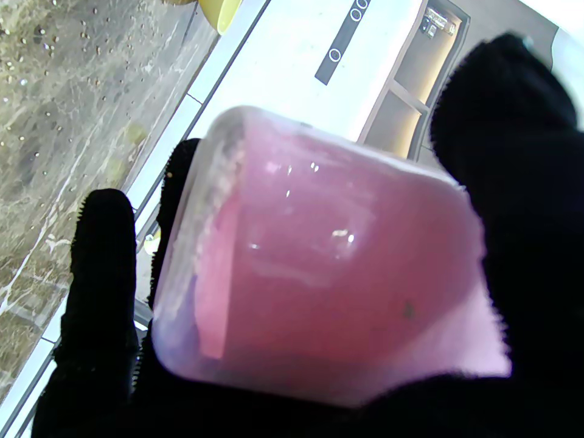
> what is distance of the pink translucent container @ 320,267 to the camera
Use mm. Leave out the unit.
74
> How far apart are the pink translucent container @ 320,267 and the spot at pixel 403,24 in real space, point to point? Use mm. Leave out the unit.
920
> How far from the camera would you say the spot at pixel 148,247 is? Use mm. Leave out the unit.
556
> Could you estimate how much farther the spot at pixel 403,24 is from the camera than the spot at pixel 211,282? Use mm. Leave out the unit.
747
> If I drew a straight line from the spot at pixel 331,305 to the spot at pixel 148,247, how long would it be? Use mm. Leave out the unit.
546
